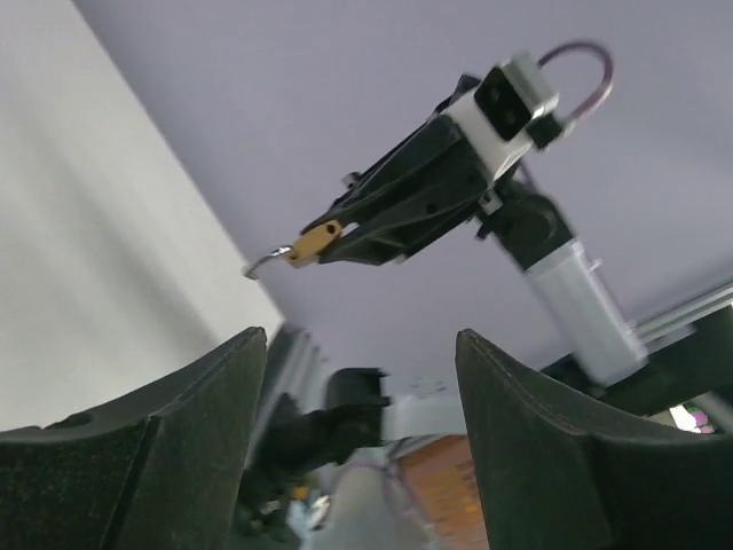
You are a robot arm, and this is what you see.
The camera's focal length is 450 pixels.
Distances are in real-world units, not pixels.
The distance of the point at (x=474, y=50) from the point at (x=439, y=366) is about 54.4 centimeters.
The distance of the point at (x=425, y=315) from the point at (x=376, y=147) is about 31.0 centimeters.
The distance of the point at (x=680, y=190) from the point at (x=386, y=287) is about 50.5 centimeters.
